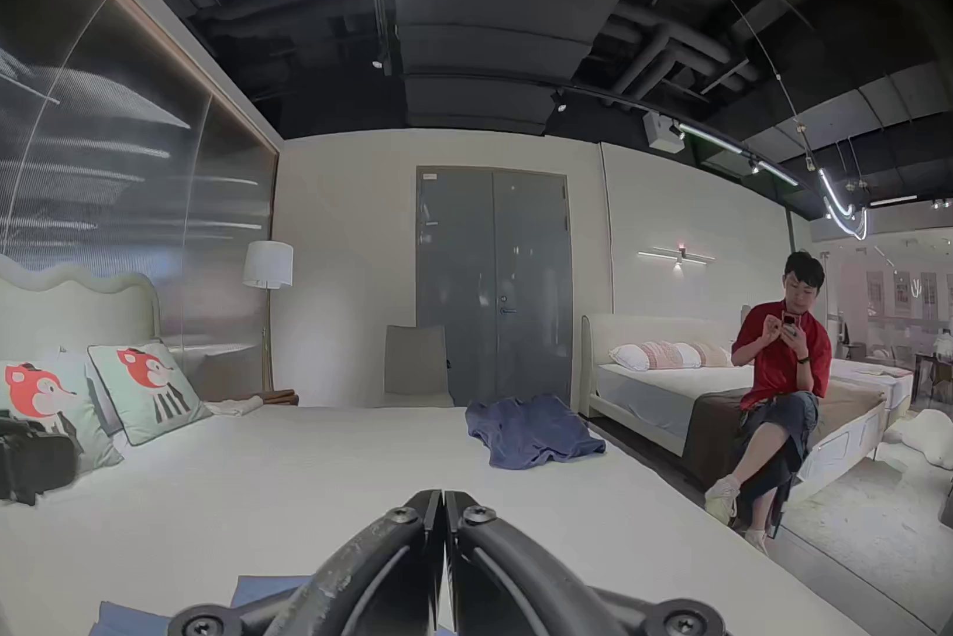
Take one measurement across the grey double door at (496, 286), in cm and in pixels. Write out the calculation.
Actual size ≈ 145.2 cm
Opposite edges: (415, 286), (573, 286)
Size in the image = 573 - 415 = 158 px
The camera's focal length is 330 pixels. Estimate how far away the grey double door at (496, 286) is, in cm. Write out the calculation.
Distance from the camera = focal length × actual size / size in the image = 330 × 145.2 / 158 = 303.3 cm
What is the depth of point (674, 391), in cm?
164.5
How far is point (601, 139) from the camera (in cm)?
277.9
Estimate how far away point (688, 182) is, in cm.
282.9
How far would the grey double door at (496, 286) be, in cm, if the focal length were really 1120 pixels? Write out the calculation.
Distance from the camera = focal length × actual size / size in the image = 1120 × 145.2 / 158 = 1029.3 cm
